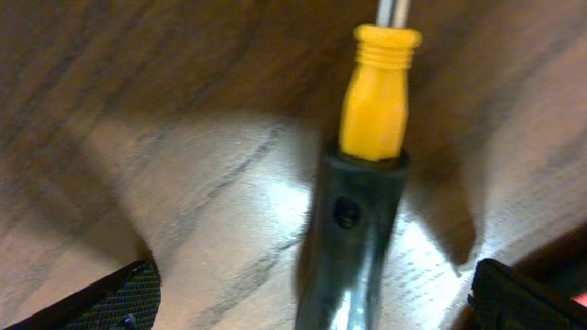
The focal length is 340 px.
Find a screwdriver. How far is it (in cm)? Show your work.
Pixel: (366, 158)
Endpoints: (321, 159), (406, 174)
Apparent size = sqrt((406 - 321)^2 + (174 - 159)^2) = 86 px
Physical size ≈ 1.7 cm
Distance = focal length * physical size / apparent size = 340 * 1.7 / 86 = 6.7 cm
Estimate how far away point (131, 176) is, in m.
0.080
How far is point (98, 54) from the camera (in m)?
0.066
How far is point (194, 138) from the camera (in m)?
0.076
